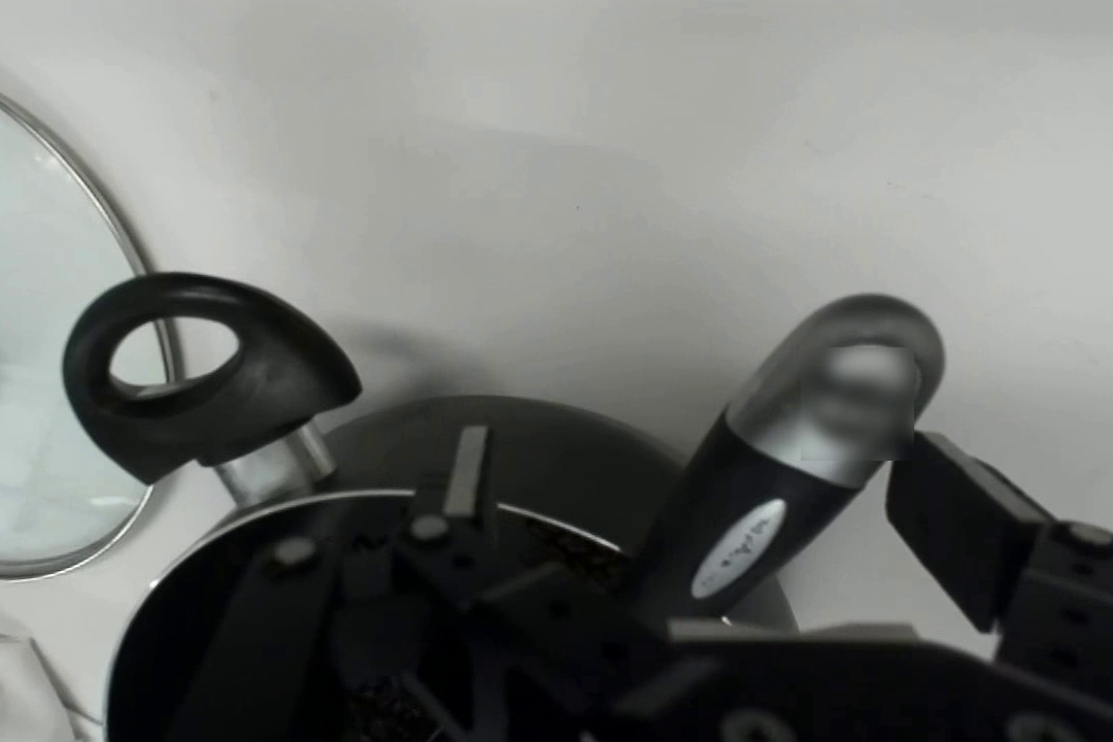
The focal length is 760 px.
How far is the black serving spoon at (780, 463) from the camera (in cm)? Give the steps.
Actual size ≈ 3.1 cm
Endpoints: (727, 405), (832, 520)
Size in the image = √((832 - 727)² + (520 - 405)²) = 156 px
Depth = focal length · actual size / size in the image = 760 · 3.1 / 156 = 15.1 cm
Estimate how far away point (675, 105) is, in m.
0.270
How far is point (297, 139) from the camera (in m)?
0.298
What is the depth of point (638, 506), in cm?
22.9
